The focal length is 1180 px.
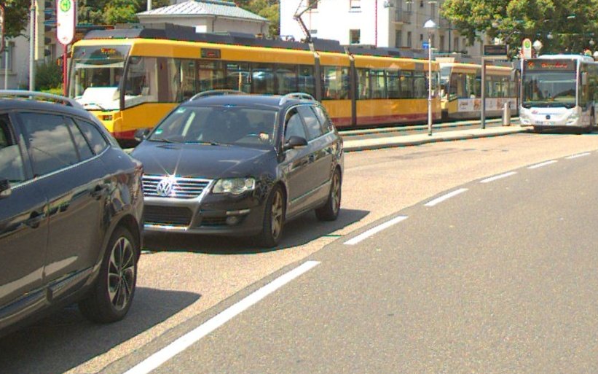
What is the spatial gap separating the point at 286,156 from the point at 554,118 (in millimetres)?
35798

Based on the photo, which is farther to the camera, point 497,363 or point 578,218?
point 578,218

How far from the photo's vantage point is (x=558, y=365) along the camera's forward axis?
6.79m

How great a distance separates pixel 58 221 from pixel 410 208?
9442 millimetres

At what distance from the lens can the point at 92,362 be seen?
693cm

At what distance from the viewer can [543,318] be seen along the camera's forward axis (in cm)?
823

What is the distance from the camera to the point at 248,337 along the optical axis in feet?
25.0

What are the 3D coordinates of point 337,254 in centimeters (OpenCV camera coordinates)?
(38, 61, 1142)

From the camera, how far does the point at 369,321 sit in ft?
26.4

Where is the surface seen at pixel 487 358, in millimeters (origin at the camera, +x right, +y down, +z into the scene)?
(1125, 972, 7029)

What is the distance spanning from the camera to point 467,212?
51.0 feet

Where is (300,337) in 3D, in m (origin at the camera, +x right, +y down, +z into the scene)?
(0.01, 0.91, 7.61)

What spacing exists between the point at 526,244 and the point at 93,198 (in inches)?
241

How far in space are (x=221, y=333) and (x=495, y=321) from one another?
187 centimetres

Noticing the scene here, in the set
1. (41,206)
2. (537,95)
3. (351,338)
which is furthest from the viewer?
(537,95)

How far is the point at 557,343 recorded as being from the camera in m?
7.31

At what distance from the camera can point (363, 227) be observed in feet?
44.8

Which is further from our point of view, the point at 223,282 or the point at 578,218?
the point at 578,218

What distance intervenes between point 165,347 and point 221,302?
5.41ft

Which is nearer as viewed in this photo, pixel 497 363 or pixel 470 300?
pixel 497 363

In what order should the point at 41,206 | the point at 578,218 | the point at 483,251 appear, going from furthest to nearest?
the point at 578,218 > the point at 483,251 > the point at 41,206

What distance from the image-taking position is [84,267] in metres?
7.41

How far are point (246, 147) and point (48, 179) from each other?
16.9ft
